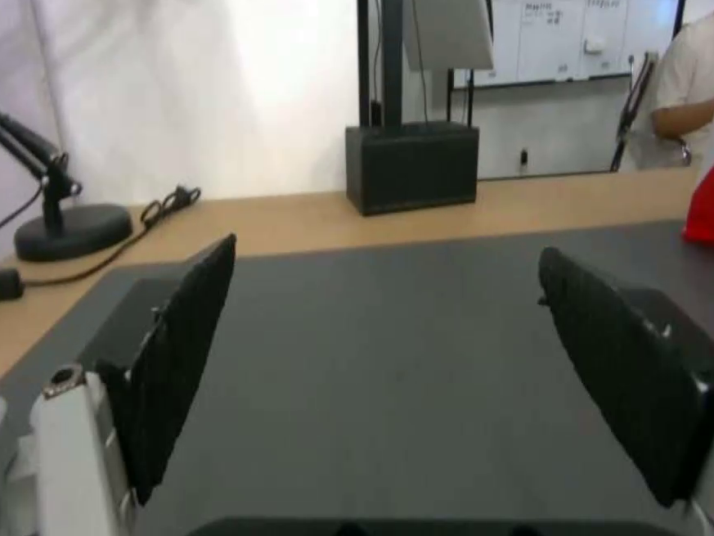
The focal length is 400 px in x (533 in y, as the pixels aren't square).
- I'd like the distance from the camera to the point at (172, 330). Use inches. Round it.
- 4 in
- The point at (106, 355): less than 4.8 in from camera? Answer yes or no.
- yes
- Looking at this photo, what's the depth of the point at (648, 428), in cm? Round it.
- 9 cm
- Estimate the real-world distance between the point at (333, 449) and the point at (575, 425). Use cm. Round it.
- 16 cm
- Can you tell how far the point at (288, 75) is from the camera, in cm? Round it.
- 71 cm
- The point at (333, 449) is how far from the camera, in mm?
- 254 mm
